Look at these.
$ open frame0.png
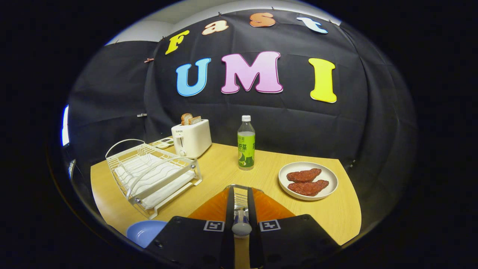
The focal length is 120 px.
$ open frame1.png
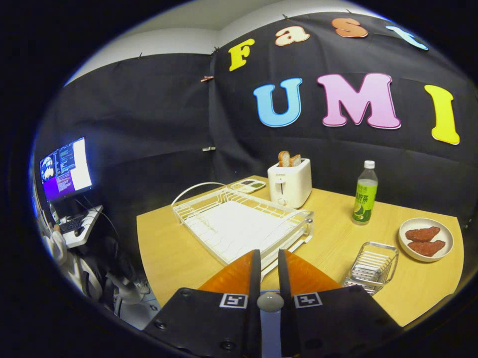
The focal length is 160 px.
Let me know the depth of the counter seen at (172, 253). around 0.398 meters
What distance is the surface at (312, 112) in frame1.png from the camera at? around 0.632 meters
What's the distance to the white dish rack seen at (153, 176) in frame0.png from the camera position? around 0.342 meters
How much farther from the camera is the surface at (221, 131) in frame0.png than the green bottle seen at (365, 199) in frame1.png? 0.405 meters
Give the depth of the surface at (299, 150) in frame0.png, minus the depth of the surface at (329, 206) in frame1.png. 0.116 meters
